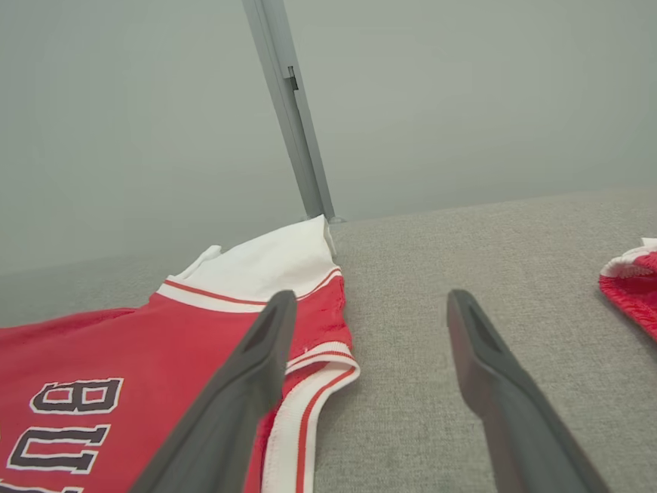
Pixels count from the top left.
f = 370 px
Could you estimate how far pixel (176, 194) is from the camera?
Options: 20.2 inches | 30.3 inches
30.3 inches
Could you estimate how far pixel (75, 299) is from the camera?
Options: 28.5 inches | 14.6 inches | 7.5 inches
14.6 inches
Could you estimate how far pixel (96, 271) is from the camera?
Options: 16.9 inches | 7.8 inches
16.9 inches
Could you estimate how far pixel (155, 368) is from the camera?
Options: 9.3 inches | 6.1 inches
9.3 inches
